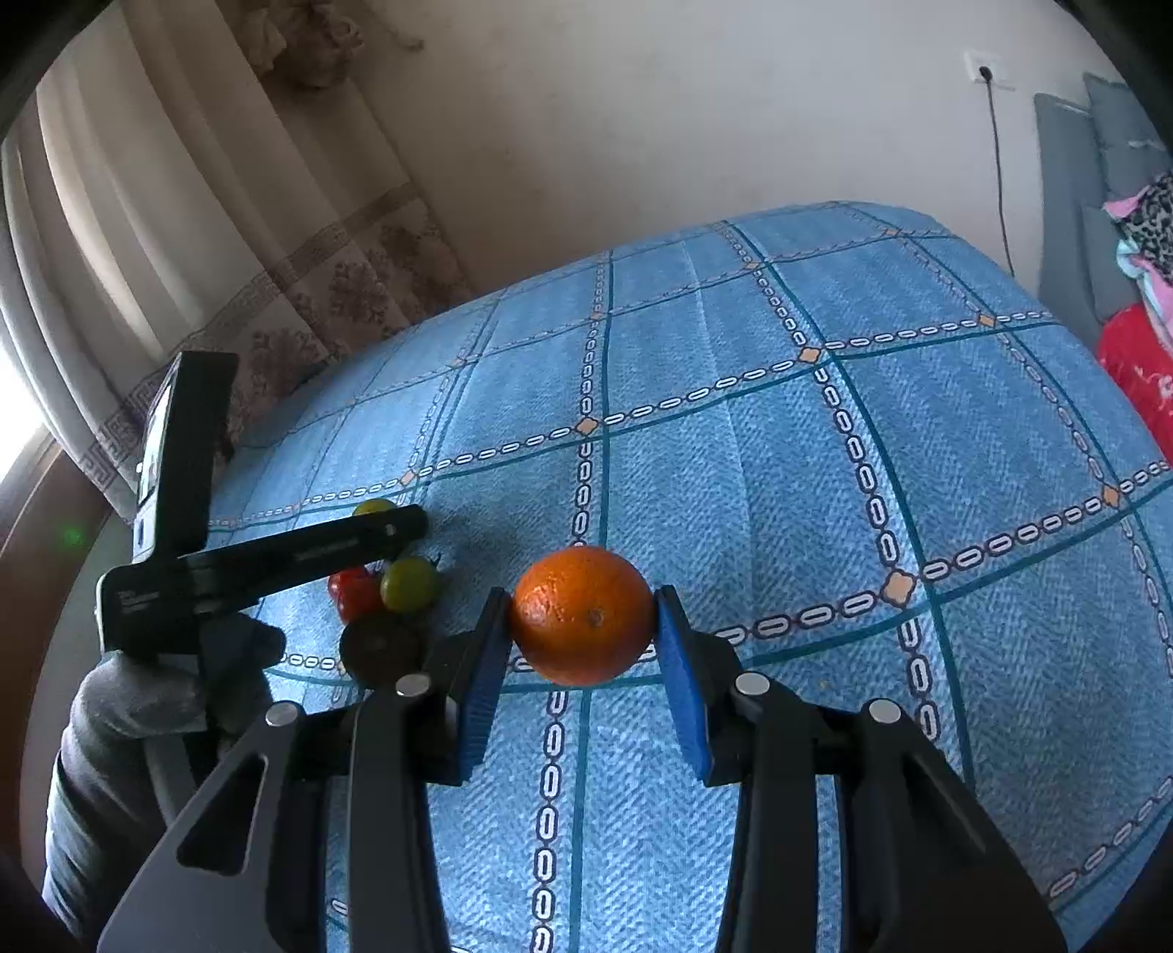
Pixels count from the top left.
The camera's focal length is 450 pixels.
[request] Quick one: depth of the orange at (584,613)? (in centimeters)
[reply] Close to 10.8 cm.
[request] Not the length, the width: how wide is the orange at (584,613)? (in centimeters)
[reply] My estimate is 3.7 cm.
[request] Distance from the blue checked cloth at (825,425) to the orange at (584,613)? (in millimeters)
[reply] It's about 140 mm.
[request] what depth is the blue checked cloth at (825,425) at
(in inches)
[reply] That's 7.0 in.
